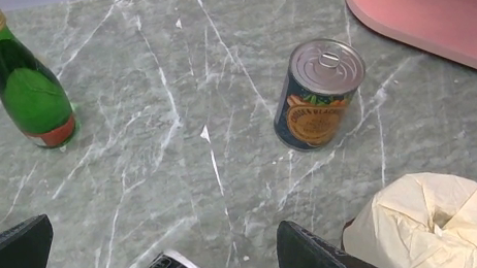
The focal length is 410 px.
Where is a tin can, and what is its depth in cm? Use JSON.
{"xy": [325, 70], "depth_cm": 40.1}
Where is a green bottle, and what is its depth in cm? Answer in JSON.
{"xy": [33, 98], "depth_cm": 42.5}
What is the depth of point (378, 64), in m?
0.54
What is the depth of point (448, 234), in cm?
31.4
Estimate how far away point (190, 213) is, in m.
0.45
